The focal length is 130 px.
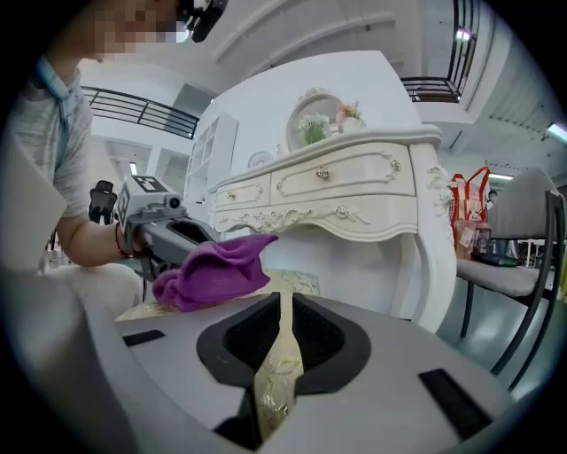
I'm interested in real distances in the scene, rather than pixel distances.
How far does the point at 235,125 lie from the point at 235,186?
1469mm

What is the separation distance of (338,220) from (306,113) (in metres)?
1.033

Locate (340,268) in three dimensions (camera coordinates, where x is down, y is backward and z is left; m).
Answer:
(0.227, -0.707, -0.304)

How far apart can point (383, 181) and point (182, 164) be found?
482.7 cm

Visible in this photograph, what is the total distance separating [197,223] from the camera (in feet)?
0.626

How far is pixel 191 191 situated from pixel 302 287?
6.807 feet

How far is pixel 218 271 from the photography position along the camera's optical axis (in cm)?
10.3

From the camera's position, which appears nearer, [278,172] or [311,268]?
[278,172]

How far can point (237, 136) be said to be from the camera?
4.556 ft

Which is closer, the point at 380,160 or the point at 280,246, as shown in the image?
the point at 380,160

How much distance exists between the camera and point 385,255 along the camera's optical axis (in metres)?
0.565

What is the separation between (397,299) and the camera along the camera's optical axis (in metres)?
0.447

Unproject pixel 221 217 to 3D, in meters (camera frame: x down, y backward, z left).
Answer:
(-0.048, -0.591, 0.303)

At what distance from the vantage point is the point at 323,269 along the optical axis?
30.23 inches

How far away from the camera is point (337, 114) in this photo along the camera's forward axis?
47.2cm

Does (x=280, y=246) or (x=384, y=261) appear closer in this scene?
(x=384, y=261)

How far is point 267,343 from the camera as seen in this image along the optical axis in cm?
8.4

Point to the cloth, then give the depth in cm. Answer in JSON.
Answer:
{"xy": [213, 265], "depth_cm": 10.2}
